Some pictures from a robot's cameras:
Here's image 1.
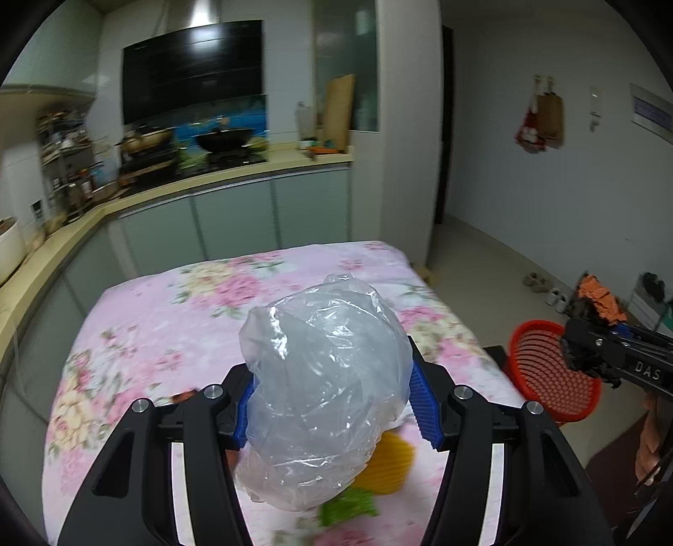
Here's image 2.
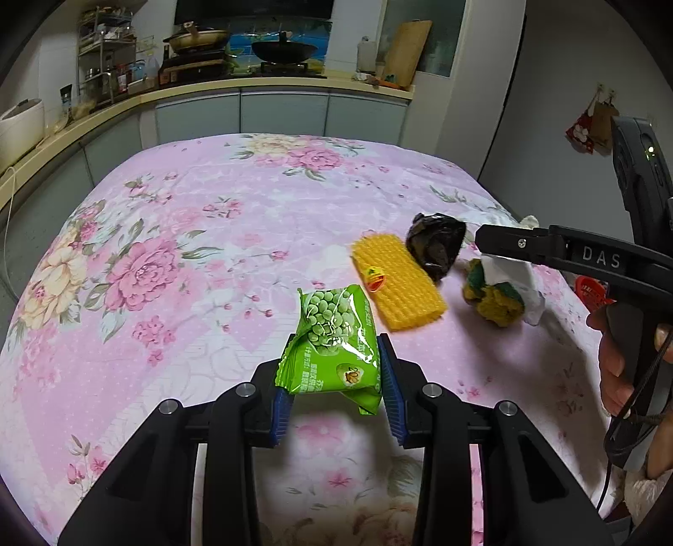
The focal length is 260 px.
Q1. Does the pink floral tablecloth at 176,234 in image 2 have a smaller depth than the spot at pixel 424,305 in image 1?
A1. Yes

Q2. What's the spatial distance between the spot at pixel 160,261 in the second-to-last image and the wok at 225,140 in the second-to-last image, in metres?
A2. 0.647

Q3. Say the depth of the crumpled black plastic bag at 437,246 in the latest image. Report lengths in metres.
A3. 0.188

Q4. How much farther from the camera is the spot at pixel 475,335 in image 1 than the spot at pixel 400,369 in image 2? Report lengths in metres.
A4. 1.127

